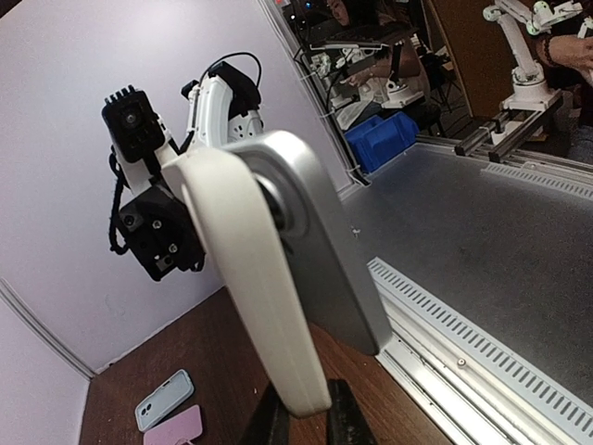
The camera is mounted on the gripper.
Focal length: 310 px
1. The surface at x=149, y=336 — depth?
a. 170 cm
b. 116 cm
c. 79 cm
c
2. the depth at the surface at x=262, y=343?
a. 29 cm
b. 14 cm
c. 7 cm
c
3. What's the depth to the surface at x=283, y=65?
a. 71 cm
b. 331 cm
c. 198 cm
d. 119 cm
a
